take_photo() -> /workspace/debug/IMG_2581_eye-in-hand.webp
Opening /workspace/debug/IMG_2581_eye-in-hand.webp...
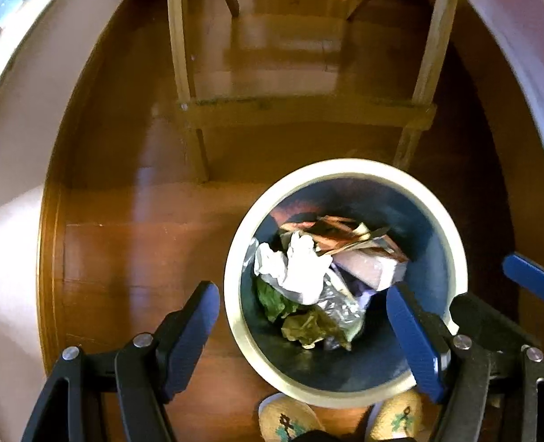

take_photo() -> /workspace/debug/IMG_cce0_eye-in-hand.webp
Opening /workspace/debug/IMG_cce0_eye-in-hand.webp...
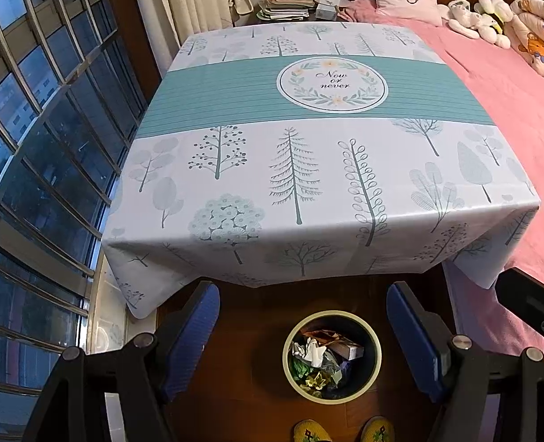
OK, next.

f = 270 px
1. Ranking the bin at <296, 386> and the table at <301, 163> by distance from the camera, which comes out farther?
The bin
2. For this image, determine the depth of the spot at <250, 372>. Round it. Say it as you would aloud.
Seventy-nine centimetres
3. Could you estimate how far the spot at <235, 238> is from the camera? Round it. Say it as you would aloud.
Thirty-one centimetres
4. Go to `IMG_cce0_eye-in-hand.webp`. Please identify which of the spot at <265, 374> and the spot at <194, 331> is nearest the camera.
The spot at <194, 331>
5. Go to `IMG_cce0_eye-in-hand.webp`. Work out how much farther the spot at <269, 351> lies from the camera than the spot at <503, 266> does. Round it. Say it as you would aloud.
Forty-five centimetres
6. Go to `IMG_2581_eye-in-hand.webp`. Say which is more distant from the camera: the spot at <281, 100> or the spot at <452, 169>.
The spot at <452, 169>
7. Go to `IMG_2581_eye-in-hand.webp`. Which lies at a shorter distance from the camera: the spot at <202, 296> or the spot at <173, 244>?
The spot at <202, 296>
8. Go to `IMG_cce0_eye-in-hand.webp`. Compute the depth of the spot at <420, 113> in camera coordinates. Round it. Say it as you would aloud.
Thirty-eight centimetres
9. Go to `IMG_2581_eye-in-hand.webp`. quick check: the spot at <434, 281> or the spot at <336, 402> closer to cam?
The spot at <336, 402>
